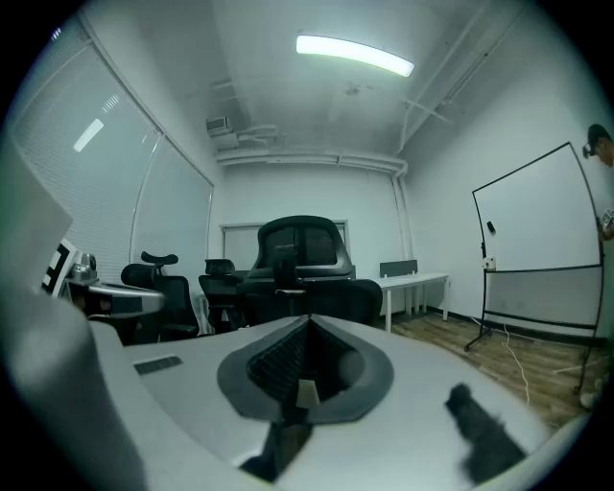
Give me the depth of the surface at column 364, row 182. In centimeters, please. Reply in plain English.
Measured from the camera, the surface at column 364, row 182 is 274.9 cm away.
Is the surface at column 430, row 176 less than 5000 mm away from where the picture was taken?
yes
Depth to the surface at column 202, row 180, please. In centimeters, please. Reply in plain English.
The surface at column 202, row 180 is at a depth of 188.3 cm.
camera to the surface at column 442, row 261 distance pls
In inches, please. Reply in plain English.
The depth of the surface at column 442, row 261 is 79.3 in.
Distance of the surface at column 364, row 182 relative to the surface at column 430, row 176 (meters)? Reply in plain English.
distance from the surface at column 430, row 176 to the surface at column 364, row 182 is roughly 1.321 m
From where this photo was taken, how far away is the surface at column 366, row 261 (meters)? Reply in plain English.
The camera sees the surface at column 366, row 261 at a depth of 2.531 m.
